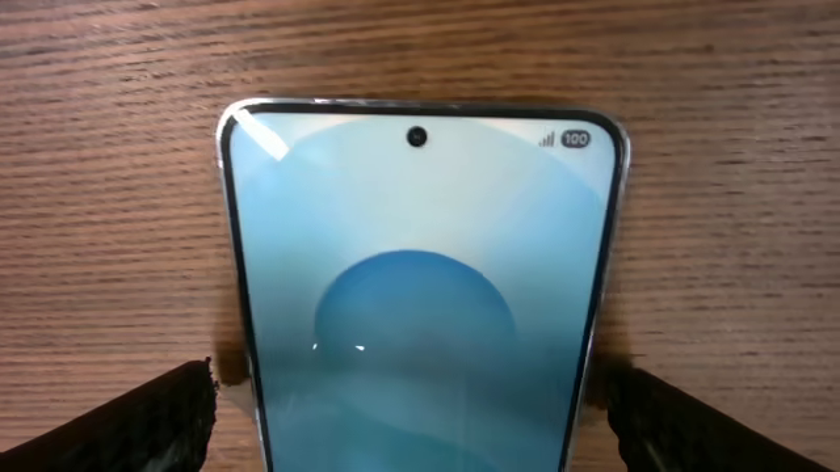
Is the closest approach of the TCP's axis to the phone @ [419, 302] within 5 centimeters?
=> Yes.
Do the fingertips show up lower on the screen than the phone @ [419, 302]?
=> Yes.
